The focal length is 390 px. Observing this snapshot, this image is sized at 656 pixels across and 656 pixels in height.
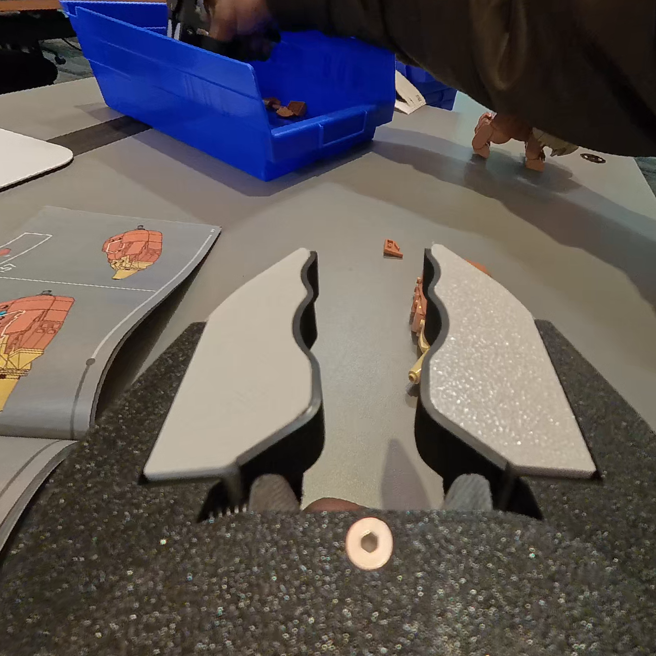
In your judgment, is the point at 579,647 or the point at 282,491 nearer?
the point at 579,647

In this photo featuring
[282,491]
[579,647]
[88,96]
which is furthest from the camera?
[88,96]

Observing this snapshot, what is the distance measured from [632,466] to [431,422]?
32mm

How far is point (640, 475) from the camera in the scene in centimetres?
5.9

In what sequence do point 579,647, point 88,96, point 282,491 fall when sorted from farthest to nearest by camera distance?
point 88,96 > point 282,491 > point 579,647

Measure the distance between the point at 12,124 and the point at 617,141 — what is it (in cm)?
59.8

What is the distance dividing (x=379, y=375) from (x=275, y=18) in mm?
424

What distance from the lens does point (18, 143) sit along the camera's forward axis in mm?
376

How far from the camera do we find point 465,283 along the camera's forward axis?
0.332 feet

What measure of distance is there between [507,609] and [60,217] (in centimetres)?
35.3

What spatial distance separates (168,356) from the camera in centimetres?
9.0

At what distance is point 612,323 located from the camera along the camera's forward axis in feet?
0.84

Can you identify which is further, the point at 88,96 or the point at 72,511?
the point at 88,96

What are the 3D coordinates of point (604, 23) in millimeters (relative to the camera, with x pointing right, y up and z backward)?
(211, 232, -243)

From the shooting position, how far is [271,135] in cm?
31.5

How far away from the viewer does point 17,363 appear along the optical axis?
0.18m

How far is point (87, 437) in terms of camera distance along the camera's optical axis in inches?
2.98

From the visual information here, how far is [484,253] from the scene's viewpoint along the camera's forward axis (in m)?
0.30

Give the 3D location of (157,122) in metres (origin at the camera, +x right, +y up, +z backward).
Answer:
(-0.180, 0.225, -0.418)

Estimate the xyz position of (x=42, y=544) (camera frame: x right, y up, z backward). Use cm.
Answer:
(-3.8, -2.9, -6.3)

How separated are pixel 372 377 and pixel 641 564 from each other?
0.547 ft

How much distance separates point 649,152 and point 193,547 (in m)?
0.44
